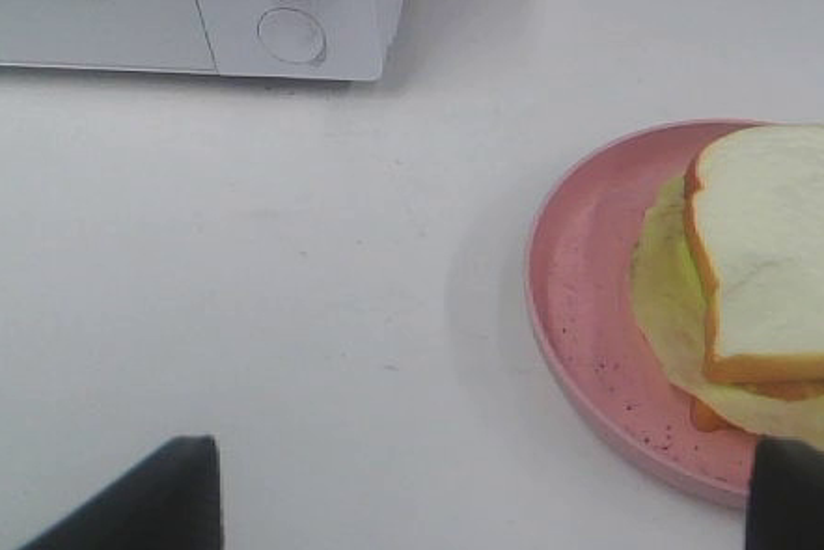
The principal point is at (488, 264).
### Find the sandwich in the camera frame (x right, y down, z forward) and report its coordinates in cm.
(12.6, 1.6, 37.5)

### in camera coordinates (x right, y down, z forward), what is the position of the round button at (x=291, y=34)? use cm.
(-10.4, -12.1, 49.8)

